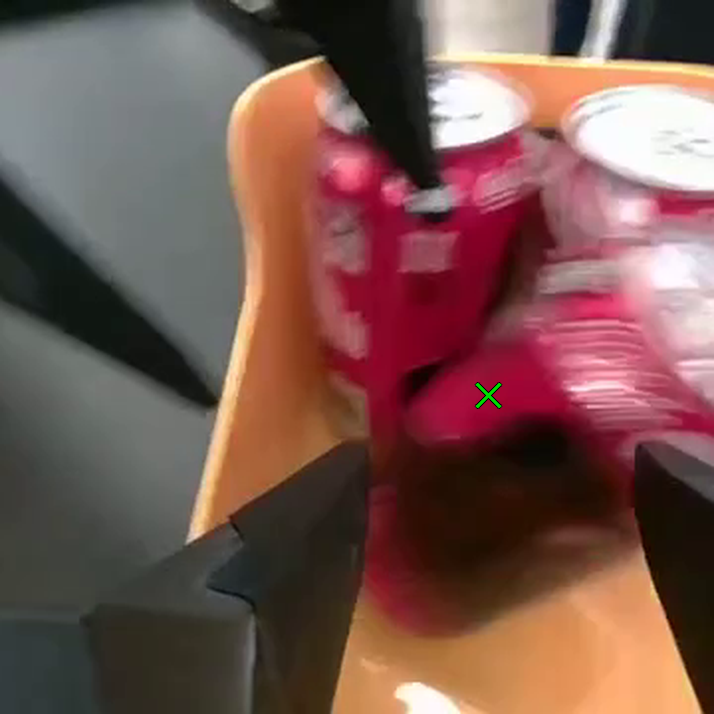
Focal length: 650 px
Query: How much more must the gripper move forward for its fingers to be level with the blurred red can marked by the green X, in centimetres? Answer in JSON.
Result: {"estimate_cm": 4.4}
